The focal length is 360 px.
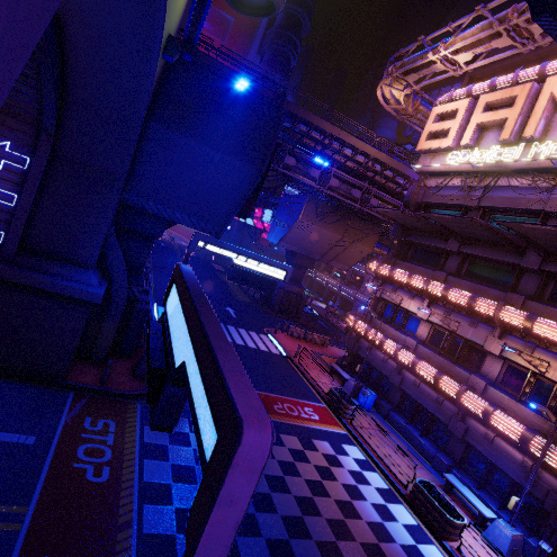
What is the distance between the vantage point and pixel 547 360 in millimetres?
16814

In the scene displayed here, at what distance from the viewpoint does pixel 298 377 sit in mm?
25659

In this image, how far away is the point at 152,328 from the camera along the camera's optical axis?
20.2 feet

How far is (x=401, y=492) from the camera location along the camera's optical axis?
1665cm

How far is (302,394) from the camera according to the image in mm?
23066

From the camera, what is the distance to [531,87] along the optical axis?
19.4 m

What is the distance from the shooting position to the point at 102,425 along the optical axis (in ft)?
43.1

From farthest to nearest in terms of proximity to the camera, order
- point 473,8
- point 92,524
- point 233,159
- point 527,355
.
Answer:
point 473,8 > point 527,355 > point 233,159 > point 92,524

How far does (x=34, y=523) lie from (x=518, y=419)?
61.8 ft

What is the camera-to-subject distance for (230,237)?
68292mm

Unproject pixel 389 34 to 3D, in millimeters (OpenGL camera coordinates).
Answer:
(22932, 50542, -72236)

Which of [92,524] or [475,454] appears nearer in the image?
[92,524]

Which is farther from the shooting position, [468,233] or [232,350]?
[468,233]

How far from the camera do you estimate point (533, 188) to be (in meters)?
19.6

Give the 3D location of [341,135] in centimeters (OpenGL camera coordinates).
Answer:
(553, 1269, -3134)

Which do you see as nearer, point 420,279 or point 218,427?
point 218,427

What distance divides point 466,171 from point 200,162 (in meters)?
17.3

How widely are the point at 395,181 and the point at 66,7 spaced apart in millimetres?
32314

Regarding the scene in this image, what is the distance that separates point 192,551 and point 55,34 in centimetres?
1177

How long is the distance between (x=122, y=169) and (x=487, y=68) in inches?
1106

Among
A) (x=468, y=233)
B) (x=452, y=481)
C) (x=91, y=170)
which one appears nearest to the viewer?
(x=91, y=170)

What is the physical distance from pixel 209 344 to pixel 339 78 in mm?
86210

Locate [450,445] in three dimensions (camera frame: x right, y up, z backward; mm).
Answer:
(9196, -8881, -20160)
